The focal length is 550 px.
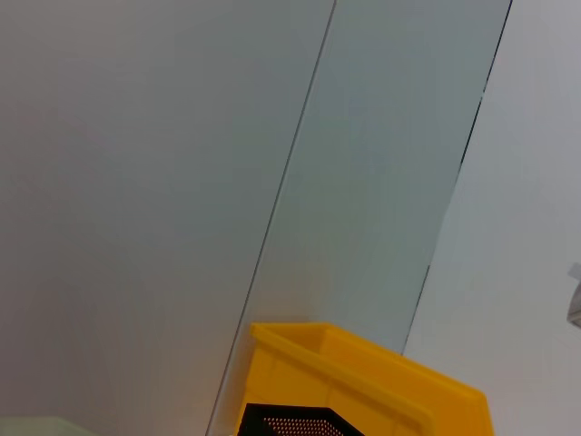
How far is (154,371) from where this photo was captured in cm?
46.0

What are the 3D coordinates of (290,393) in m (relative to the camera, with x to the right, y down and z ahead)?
(0.006, 0.155, 0.497)

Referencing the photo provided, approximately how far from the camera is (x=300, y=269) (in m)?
0.587

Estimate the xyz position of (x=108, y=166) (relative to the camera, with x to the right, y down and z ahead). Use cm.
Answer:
(-11.9, -3.7, 37.7)

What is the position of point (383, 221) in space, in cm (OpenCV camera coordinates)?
(12.6, 0.1, 70.2)

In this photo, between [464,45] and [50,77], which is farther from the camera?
[464,45]

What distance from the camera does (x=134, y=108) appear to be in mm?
380

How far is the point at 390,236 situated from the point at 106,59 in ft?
1.539

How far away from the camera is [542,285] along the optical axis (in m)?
0.769

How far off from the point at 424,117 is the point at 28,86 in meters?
0.515

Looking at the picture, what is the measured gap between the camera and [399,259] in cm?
77.0

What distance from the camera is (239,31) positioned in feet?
1.426

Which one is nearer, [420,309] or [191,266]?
[191,266]

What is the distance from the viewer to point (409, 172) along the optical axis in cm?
72.3

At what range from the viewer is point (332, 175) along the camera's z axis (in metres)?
0.588

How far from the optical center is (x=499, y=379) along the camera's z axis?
784 millimetres

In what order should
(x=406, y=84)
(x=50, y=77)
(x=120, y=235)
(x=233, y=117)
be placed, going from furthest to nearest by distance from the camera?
(x=406, y=84), (x=233, y=117), (x=120, y=235), (x=50, y=77)

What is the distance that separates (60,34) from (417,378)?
442mm

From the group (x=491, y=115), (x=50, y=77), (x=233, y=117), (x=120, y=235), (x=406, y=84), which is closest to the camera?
(x=50, y=77)

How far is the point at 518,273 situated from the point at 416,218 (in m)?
0.166

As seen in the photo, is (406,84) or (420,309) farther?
(420,309)

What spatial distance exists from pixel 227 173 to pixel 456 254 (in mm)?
490

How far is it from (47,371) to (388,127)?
1.464 feet
